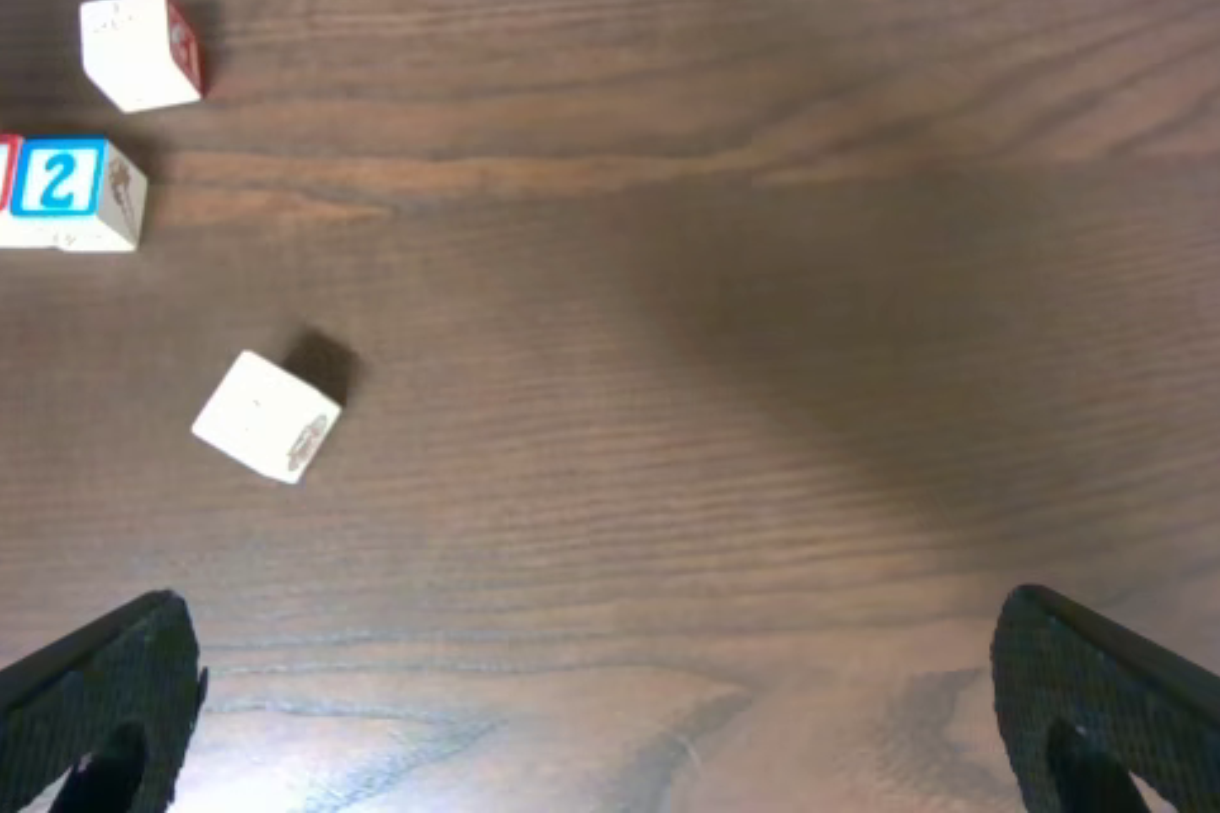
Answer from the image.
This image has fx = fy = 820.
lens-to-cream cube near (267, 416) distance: 10 in.
